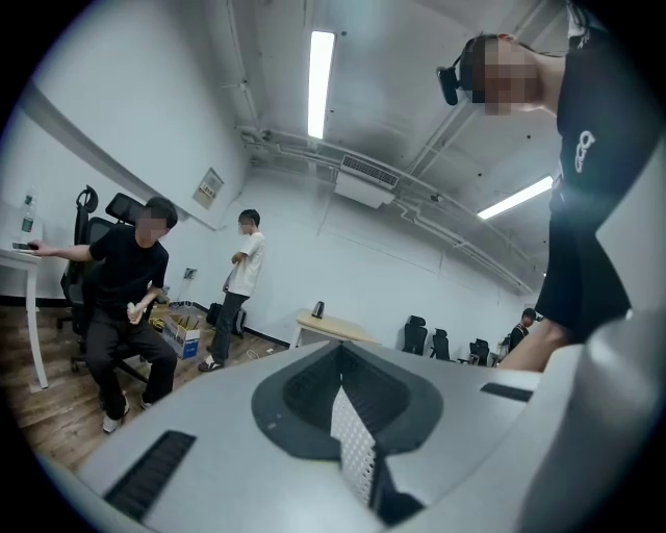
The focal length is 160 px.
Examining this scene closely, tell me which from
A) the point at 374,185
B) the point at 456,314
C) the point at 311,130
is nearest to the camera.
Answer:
the point at 311,130

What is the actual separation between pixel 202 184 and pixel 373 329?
3.657 meters

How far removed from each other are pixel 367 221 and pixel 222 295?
2.995 m

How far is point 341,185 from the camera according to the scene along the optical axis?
8.208 feet

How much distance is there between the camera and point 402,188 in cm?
249.8

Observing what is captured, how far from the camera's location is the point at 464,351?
9.242 ft

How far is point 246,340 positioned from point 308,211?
2.435 meters

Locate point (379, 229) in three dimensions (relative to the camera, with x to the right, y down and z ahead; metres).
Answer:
(0.834, -0.699, 2.951)

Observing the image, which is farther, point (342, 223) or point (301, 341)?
point (342, 223)

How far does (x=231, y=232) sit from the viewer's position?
2.540 meters

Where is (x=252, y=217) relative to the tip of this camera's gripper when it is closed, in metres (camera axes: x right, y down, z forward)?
(-0.972, -0.612, 1.532)

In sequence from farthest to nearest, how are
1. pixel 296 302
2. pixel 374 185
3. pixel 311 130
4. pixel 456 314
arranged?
1. pixel 456 314
2. pixel 296 302
3. pixel 374 185
4. pixel 311 130

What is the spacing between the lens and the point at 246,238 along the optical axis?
257.7 cm

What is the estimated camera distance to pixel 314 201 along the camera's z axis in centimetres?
287.1

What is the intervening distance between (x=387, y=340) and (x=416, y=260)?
5.448 ft

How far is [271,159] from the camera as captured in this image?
2626 millimetres

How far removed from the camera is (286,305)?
2.552m

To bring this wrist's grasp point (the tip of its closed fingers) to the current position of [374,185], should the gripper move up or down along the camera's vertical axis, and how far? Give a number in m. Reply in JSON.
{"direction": "up", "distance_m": 1.312}

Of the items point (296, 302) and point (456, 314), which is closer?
point (296, 302)

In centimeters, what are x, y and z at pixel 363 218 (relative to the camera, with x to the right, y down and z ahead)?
(53.0, -91.9, 294.5)

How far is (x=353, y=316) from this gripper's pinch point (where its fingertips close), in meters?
2.705

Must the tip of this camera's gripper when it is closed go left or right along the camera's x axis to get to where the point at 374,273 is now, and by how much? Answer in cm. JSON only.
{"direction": "right", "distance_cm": 68.1}

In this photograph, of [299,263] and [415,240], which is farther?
[415,240]

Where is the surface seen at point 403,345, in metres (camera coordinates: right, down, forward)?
(1.278, 1.523, 2.686)

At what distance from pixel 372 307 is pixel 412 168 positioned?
243.6cm

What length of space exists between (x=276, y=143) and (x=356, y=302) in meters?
3.059

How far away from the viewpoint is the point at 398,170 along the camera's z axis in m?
1.919
